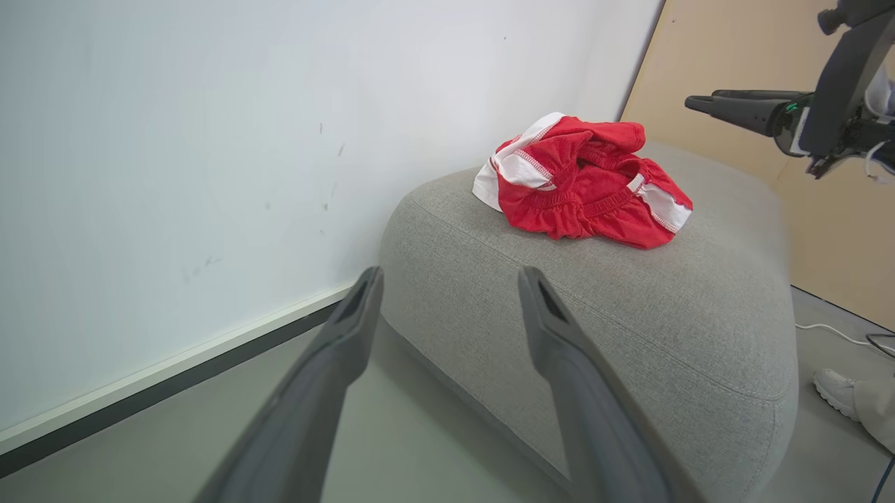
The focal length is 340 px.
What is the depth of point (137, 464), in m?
0.415
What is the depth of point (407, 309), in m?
0.515
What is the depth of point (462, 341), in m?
0.458
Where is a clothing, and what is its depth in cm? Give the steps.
Position in the image: (567, 180)
Opposite edges: (484, 166), (682, 192)
Apparent span = √((682 − 484)² + (192 − 166)²) = 200 px
Real span ≈ 25.3 cm
Depth = focal length × real span / apparent span = 340 × 25.3 / 200 = 43.0 cm
